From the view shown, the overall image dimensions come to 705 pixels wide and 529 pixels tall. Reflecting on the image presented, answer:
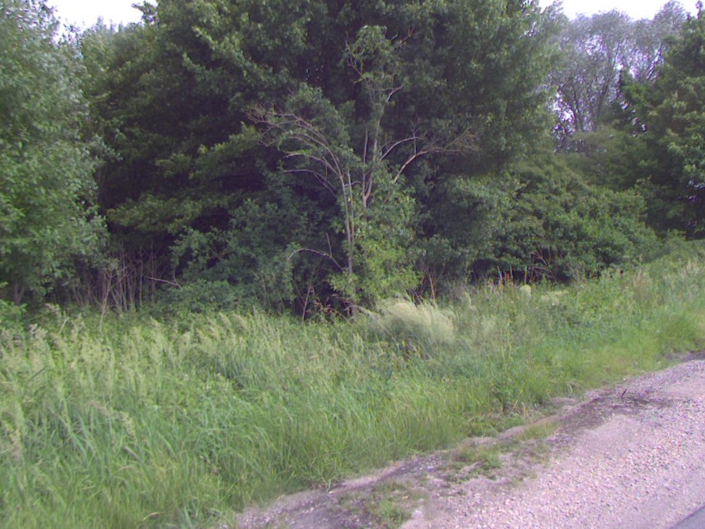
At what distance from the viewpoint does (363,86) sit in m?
12.2

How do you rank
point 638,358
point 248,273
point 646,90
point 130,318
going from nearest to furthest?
point 638,358 < point 130,318 < point 248,273 < point 646,90

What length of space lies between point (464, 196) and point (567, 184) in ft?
32.7

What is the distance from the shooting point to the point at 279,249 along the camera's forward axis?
40.6 ft

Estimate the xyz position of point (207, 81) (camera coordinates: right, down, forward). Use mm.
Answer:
(-2693, -3261, 12673)

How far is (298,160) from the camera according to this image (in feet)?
43.0

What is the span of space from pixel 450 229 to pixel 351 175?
2303 mm

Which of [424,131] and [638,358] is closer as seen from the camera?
[638,358]

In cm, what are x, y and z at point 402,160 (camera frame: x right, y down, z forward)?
(91, -187, 1294)

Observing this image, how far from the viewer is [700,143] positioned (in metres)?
24.1

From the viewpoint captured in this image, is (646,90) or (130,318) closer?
(130,318)

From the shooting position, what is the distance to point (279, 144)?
500 inches

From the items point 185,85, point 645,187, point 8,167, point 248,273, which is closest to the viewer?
point 8,167

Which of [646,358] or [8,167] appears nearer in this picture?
[8,167]

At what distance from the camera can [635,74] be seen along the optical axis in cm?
3521

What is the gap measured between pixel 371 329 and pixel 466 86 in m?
5.55

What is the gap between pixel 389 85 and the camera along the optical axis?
11.9 m

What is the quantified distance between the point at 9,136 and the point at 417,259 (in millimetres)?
7133

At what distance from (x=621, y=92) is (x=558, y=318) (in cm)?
3258

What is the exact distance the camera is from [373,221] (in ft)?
38.0

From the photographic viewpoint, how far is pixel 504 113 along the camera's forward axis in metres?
14.0

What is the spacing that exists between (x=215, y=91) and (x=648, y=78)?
102ft

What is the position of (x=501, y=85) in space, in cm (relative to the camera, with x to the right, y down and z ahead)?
(258, -301, 1220)
